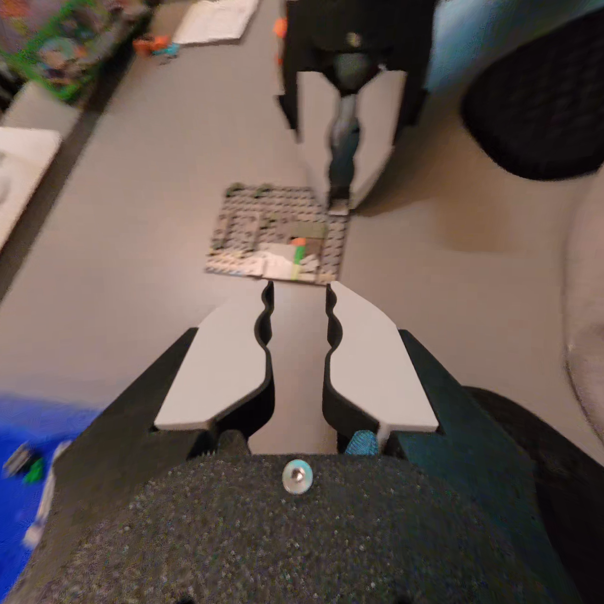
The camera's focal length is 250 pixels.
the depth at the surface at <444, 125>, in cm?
Close to 23.5 centimeters.
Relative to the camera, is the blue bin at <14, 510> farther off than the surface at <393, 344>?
yes
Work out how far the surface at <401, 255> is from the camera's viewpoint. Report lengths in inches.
About 8.4 inches from the camera.
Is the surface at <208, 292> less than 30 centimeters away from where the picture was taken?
yes
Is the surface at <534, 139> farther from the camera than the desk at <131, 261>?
no
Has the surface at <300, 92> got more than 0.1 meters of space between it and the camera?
yes
